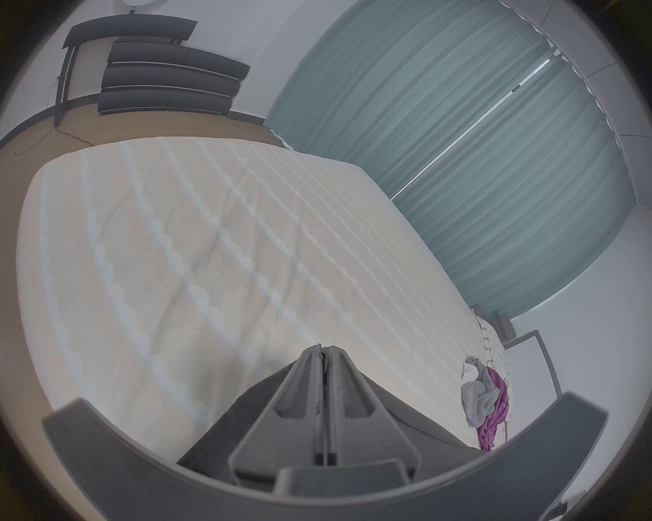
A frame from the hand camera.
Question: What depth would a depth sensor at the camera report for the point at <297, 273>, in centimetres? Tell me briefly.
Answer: Depth: 27.8 centimeters.

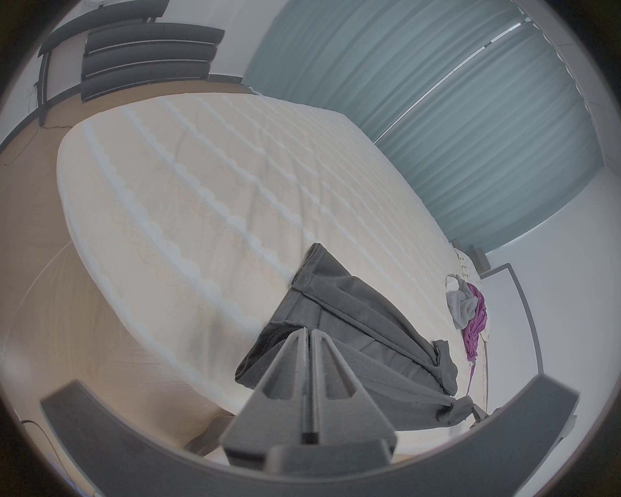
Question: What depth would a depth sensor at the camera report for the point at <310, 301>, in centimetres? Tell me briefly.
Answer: Depth: 20.1 centimeters.

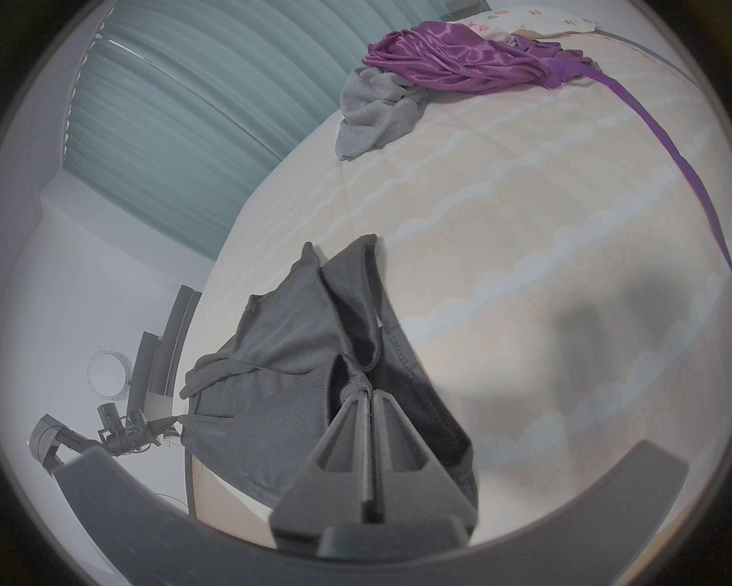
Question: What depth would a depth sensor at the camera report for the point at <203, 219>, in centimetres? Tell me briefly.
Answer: Depth: 164.2 centimeters.

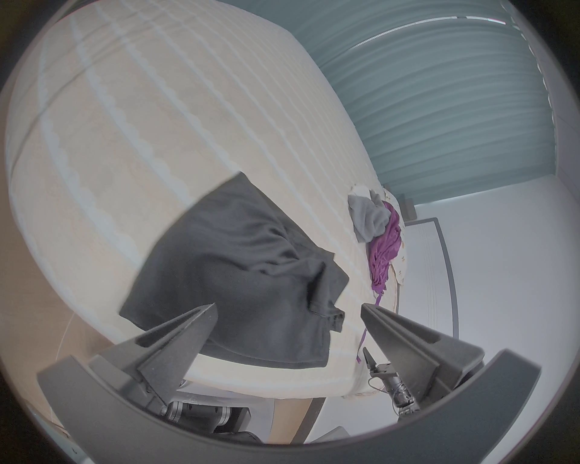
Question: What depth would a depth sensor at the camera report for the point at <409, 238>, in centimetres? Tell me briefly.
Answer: Depth: 126.7 centimeters.

